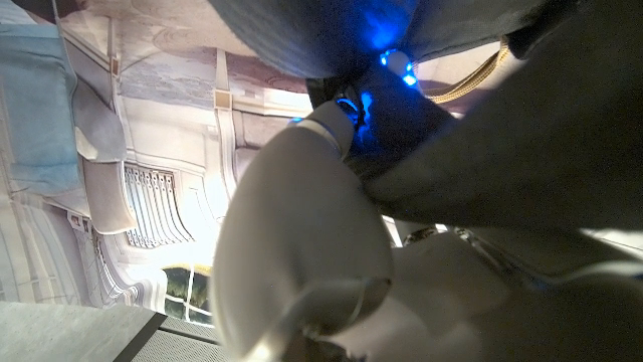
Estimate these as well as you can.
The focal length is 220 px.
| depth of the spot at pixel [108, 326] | 42.2 in. |
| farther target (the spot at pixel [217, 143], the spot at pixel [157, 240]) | The spot at pixel [157, 240]. |
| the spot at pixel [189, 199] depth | 16.1 in. |
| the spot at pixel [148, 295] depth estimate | 25.9 in. |
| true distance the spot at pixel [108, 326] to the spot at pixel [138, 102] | 49.6 in. |
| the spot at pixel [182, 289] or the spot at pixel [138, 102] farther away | The spot at pixel [182, 289]. |
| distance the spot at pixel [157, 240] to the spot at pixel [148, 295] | 12.1 in. |
